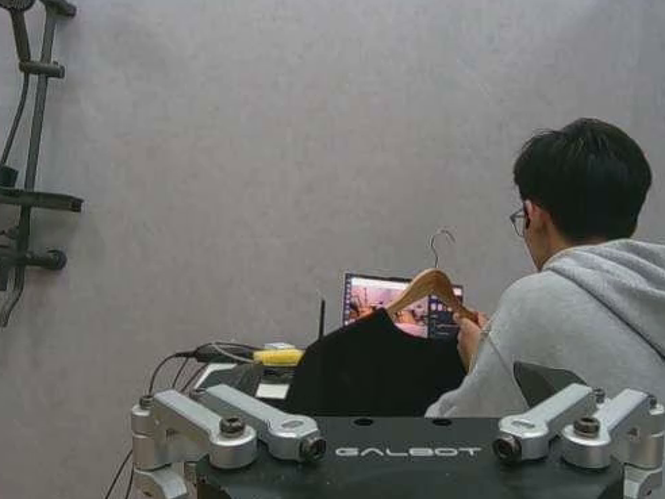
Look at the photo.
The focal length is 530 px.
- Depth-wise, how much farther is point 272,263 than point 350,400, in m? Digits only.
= 0.76
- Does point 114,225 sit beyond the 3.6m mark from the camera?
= Nope
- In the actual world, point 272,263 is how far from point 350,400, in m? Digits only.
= 0.81
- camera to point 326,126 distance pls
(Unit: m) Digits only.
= 1.63
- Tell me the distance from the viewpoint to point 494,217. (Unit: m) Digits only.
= 1.67
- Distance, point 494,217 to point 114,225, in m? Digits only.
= 1.16
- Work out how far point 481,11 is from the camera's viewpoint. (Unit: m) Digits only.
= 1.67
